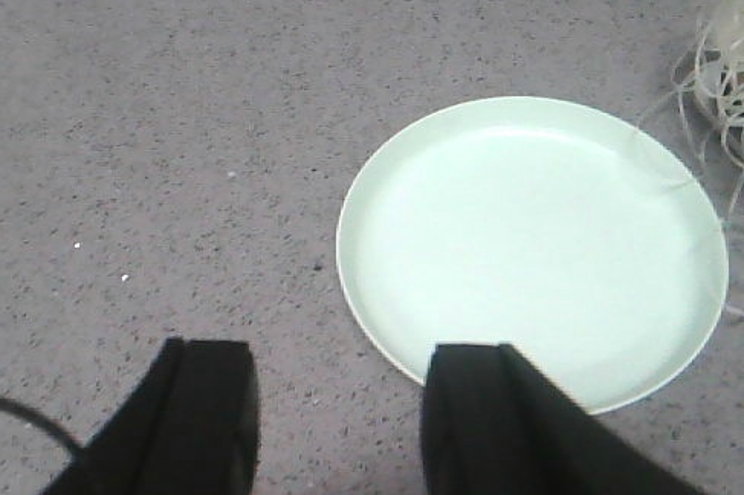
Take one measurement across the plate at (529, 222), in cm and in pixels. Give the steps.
True span ~ 18.6 cm
Edge pixels: (341, 216), (726, 282)
Apparent span = sqrt((726 - 341)**2 + (282 - 216)**2) = 391 px
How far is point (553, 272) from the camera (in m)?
0.38
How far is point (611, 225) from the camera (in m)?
0.39
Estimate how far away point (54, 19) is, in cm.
54.2
